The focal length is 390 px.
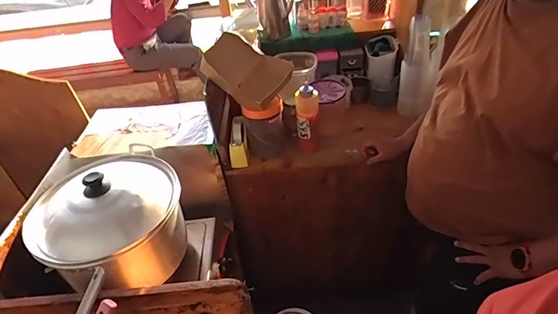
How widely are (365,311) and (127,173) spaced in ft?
3.646

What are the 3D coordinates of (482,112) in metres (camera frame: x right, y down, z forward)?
(0.410, -0.091, 0.780)

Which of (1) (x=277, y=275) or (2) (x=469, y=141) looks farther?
(1) (x=277, y=275)

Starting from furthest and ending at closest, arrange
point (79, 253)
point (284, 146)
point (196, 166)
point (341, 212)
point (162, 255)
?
point (341, 212) → point (284, 146) → point (196, 166) → point (162, 255) → point (79, 253)

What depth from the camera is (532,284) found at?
0.445 m

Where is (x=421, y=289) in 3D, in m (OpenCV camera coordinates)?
(0.370, 0.344, 1.003)

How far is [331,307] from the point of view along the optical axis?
156.4 cm

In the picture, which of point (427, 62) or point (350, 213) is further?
point (350, 213)

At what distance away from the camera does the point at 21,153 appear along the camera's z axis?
1.779 metres

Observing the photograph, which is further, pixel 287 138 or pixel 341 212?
pixel 341 212

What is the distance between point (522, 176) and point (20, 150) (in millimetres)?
1942

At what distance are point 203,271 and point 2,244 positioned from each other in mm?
430

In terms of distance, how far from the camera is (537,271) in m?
0.782

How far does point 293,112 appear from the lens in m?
1.252

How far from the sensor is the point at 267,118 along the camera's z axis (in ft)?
3.789

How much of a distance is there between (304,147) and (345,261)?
0.551m

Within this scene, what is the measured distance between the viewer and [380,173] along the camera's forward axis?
122.7 cm

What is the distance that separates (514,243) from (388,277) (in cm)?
70.7

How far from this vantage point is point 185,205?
116.5 centimetres

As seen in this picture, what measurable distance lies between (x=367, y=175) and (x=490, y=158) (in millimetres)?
473

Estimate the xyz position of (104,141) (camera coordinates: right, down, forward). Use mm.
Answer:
(-714, -63, 1581)

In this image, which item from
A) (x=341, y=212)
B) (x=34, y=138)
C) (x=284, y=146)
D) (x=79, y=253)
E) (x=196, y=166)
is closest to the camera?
(x=79, y=253)

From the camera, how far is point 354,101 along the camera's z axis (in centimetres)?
139.3
